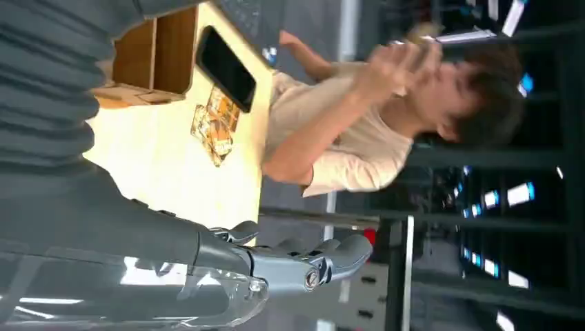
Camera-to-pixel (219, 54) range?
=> Somewhere near 49.2 cm.
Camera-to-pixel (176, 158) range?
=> Somewhere near 42.7 cm.
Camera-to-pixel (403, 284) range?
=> Somewhere near 86.4 cm.
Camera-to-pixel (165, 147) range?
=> Somewhere near 40.7 cm.
